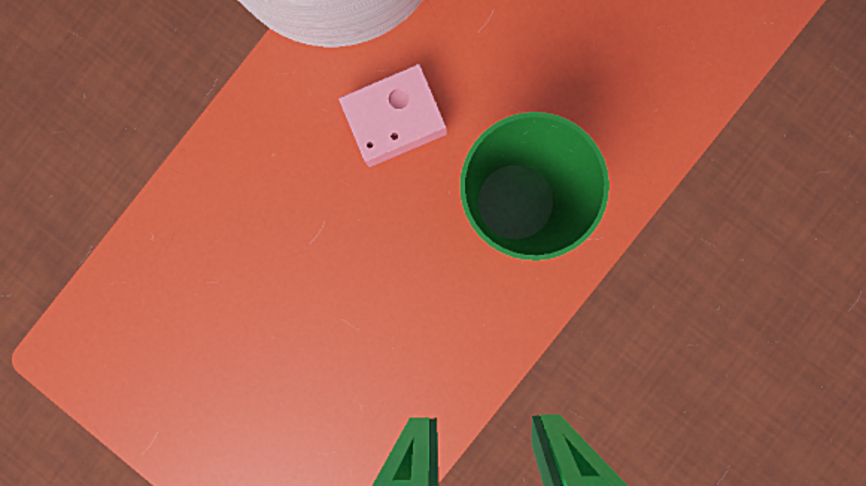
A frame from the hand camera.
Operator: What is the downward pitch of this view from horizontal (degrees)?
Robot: 88 degrees
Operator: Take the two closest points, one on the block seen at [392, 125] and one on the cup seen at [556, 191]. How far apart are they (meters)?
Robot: 0.04m
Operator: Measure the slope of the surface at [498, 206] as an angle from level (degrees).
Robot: 0 degrees
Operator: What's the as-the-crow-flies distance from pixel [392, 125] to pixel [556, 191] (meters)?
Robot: 0.12m
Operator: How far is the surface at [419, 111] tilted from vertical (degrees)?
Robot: 90 degrees
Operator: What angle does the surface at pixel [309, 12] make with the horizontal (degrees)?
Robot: 86 degrees
